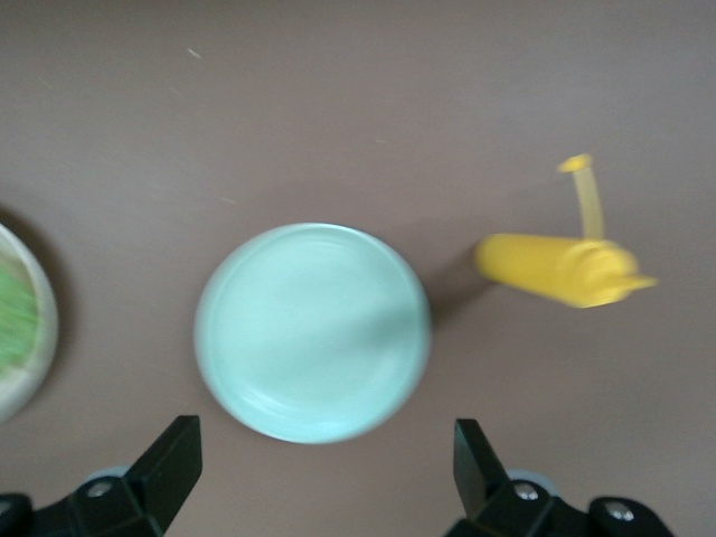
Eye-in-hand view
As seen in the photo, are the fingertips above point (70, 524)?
Yes
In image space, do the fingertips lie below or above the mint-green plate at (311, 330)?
Below
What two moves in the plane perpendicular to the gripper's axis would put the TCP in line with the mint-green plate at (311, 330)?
Left: 1 in, down: 1 in
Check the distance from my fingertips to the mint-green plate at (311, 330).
9 in
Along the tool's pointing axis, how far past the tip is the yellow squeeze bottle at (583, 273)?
5 in
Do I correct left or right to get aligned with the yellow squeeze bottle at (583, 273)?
Right
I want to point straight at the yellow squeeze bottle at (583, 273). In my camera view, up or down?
Up
